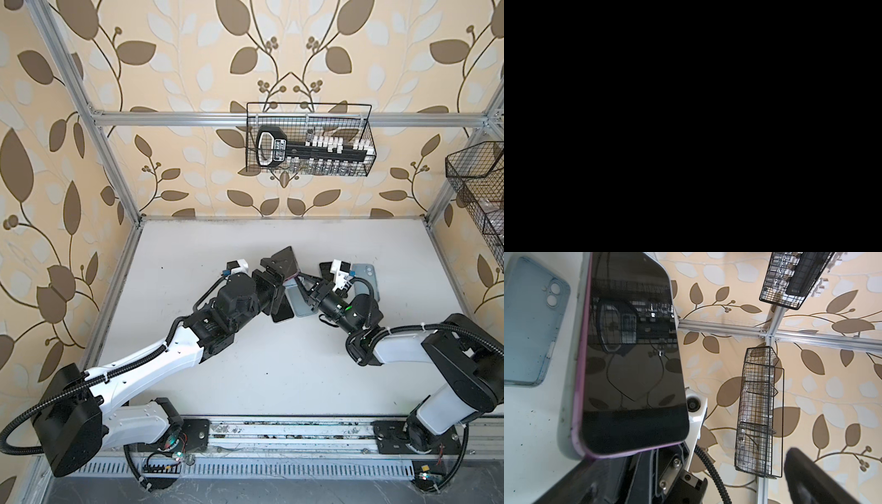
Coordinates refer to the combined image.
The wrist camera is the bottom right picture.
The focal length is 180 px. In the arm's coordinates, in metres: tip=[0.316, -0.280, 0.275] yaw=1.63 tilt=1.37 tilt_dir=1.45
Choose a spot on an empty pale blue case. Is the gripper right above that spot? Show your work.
Empty pale blue case: pixel (519, 322)
Spot straight below the gripper: (648, 450)
Offset right in the picture ≈ 0.118 m, ignoring height (the point only appears left of the landing spot because of the viewpoint)
Offset up in the picture ≈ -0.013 m, ignoring height (the point only appears above the landing spot because of the viewpoint)
Picture right, in the arm's axes = (cos(yaw), sin(yaw)) = (cos(1.63), sin(1.63)) = (-0.059, 0.998)
Picture up, in the arm's axes = (-sin(yaw), cos(yaw)) = (-0.998, -0.059)
Move = offset right · picture right + offset up · picture up = 0.118 · (-0.059, 0.998) + (-0.013) · (-0.998, -0.059) = (0.006, 0.119) m
Goal = tip + move = (0.316, -0.280) + (0.006, 0.119) = (0.322, -0.161) m
Length of the move = √(0.006² + 0.119²) = 0.119 m
Lined up (within 0.02 m)? 0.119 ≥ 0.02, so no
